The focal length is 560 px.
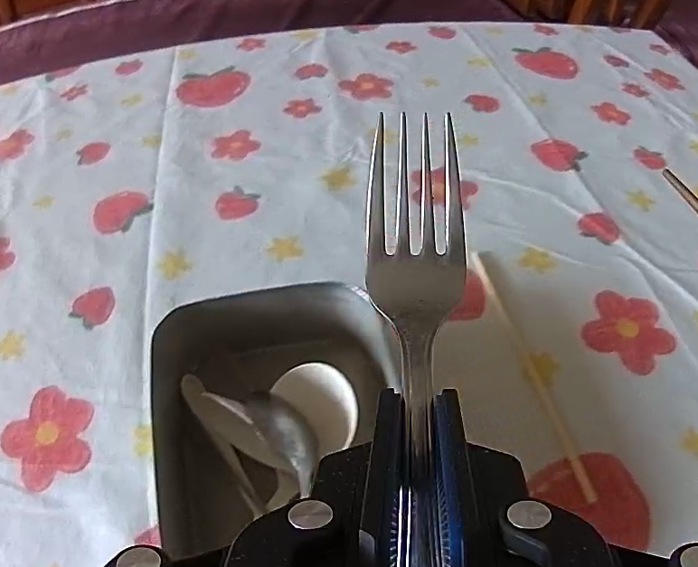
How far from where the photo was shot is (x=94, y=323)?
1.158 feet

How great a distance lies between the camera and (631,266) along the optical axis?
1.246 feet

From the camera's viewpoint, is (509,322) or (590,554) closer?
(590,554)

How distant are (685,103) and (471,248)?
15.51 inches

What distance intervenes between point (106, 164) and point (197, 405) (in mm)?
278

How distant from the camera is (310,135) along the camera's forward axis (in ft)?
1.585

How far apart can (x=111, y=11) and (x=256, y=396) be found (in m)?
1.044

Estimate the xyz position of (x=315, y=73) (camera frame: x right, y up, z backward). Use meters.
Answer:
(-0.039, 0.220, -0.558)

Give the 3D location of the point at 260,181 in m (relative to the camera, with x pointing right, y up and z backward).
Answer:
(-0.072, 0.082, -0.442)

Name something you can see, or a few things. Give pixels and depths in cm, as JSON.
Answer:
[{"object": "grey metal utensil box", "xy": [175, 340], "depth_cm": 29.7}, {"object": "purple cushion", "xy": [239, 14], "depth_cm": 93.1}, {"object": "steel fork", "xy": [417, 288], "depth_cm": 13.4}]

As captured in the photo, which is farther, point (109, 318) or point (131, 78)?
point (131, 78)

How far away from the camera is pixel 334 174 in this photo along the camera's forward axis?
0.449 metres

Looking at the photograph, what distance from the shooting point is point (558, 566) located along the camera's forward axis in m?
0.065

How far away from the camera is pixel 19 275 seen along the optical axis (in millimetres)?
382

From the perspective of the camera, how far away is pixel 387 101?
52.1 centimetres

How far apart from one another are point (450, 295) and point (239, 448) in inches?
7.45

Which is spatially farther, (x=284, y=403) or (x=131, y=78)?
(x=131, y=78)

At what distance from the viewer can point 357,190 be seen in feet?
1.427
